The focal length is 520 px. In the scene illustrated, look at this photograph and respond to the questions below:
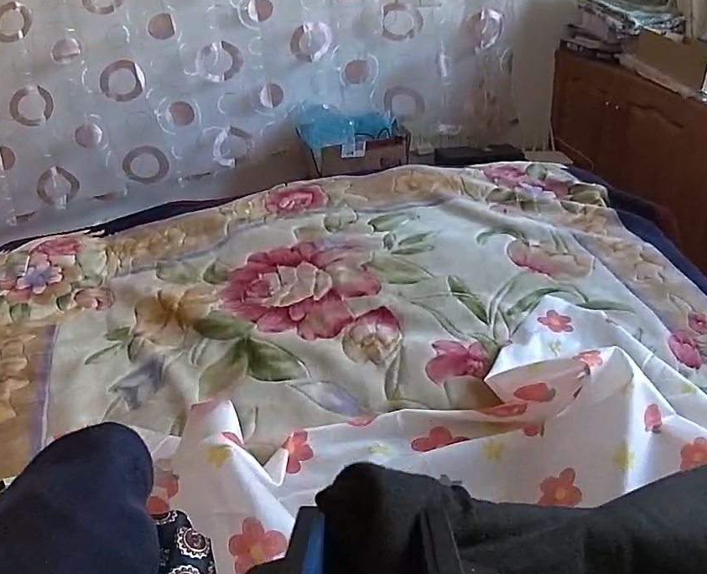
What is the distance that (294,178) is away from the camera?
1.843 meters

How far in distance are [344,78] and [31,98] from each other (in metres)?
1.064

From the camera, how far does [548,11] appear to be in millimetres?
1704

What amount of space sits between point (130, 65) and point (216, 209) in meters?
0.806

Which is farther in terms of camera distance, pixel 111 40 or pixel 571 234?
pixel 111 40

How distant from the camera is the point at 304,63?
1.651m

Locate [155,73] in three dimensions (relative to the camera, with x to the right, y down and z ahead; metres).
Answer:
(-0.636, -0.727, 1.519)

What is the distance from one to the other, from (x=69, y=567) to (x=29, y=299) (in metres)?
0.917

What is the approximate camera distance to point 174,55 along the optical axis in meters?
1.509

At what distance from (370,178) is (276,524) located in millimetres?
906

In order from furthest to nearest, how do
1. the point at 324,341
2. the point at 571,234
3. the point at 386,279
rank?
the point at 571,234 > the point at 386,279 > the point at 324,341

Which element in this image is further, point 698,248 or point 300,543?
point 698,248

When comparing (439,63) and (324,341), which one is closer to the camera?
(324,341)

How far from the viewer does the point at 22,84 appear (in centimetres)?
138.6

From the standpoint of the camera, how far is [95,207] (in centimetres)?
168.6

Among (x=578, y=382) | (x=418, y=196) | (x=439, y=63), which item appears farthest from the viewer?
(x=439, y=63)

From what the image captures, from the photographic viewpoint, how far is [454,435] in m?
0.554

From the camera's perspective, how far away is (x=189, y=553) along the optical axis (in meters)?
0.157

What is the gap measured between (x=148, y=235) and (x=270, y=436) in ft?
2.093

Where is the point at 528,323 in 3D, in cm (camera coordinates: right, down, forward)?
(25.4, 4.8, 72.7)

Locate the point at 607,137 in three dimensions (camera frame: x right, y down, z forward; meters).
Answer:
(0.893, -0.580, 1.670)

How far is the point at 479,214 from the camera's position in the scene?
3.349ft

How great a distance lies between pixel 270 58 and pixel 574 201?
108.8 centimetres
